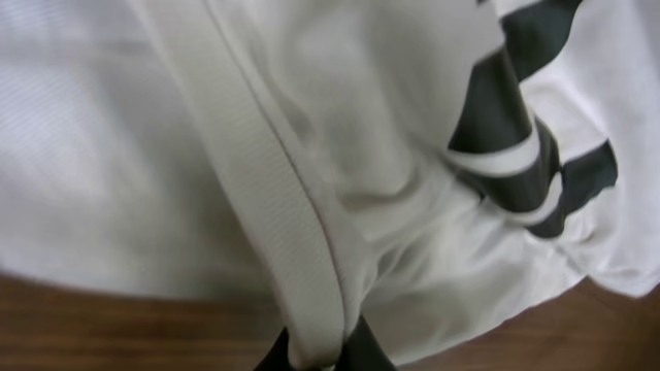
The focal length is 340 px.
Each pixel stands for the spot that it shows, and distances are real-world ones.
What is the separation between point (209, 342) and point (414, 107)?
8.6cm

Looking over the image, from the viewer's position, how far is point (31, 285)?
68 millimetres

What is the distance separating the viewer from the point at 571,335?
254 millimetres

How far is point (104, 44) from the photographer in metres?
0.06

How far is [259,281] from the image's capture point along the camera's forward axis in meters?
0.09

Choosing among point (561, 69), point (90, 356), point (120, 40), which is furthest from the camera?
point (561, 69)

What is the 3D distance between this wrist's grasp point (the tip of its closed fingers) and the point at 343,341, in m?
0.03

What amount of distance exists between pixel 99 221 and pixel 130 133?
0.02 m

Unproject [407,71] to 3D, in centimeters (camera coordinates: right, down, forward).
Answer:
(1.9, -2.9, 8.4)

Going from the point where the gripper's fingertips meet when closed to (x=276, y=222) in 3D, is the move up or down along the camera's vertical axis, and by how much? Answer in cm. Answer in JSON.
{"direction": "up", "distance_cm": 2.5}

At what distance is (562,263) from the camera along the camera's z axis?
163mm

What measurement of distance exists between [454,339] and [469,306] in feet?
0.05

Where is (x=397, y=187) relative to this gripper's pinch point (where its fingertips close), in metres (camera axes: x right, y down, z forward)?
(0.021, -0.034, 0.006)

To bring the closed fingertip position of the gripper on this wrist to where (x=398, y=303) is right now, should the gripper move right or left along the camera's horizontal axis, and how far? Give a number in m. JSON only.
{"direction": "right", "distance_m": 0.027}

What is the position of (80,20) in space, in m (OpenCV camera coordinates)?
(-0.041, -0.028, 0.055)

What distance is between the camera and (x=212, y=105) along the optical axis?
0.07m

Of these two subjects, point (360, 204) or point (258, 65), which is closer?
point (258, 65)

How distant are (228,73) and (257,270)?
5.0cm

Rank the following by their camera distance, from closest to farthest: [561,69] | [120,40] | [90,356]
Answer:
[120,40] → [90,356] → [561,69]

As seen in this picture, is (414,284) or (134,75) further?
(414,284)

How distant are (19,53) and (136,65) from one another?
1.7cm

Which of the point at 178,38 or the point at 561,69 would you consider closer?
the point at 178,38

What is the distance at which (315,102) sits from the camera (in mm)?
80

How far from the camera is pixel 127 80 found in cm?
6.2

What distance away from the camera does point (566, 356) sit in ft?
0.88

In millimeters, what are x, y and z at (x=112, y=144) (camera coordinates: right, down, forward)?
(-43, -8, 65)
